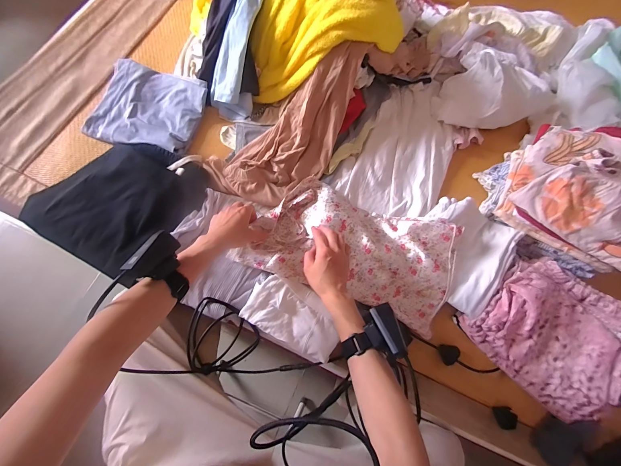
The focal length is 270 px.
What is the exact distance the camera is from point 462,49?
665 mm

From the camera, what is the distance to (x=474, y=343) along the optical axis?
20.82 inches

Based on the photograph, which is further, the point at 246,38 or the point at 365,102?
the point at 365,102

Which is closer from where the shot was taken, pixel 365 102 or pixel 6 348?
pixel 365 102

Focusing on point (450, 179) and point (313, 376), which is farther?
point (313, 376)

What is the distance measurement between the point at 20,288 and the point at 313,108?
3.250 feet

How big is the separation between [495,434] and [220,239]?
2.054 ft

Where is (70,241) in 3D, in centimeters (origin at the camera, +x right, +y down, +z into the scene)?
(-46.1, 1.6, 52.4)

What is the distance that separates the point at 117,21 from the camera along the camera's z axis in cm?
70.0

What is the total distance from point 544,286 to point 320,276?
42.7 cm

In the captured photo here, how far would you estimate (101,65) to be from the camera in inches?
25.94

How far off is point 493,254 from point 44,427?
27.06 inches

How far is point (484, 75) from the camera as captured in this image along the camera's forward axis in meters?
0.602

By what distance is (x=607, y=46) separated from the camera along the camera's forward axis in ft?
2.354

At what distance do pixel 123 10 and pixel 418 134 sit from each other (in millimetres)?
829

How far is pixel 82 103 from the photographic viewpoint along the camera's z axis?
62.8cm

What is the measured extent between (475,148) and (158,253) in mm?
763

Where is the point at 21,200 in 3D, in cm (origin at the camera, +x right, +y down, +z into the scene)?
(-58.6, -6.6, 55.1)

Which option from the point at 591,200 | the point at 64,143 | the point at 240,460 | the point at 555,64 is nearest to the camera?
the point at 240,460

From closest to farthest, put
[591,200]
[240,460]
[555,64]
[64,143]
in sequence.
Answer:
[240,460], [591,200], [64,143], [555,64]

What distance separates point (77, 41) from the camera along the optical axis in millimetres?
664

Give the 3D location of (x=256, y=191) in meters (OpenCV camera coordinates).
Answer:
(-0.114, -0.088, 0.575)

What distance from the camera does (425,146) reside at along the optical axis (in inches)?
25.69
